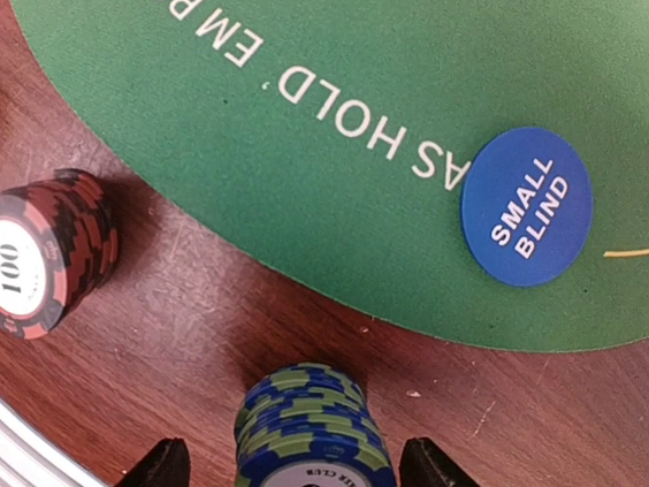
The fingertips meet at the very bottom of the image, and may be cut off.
Q: The blue marker disc seen at column 527, row 192 — how much sideways and how much up or down to line up (inches)?
A: right: 2.7 / up: 2.5
Q: Question for the scene: gripper goes 2.8in ahead in its facing direction — is the blue marker disc seen at column 527, row 192 still beyond it? True or false?
A: false
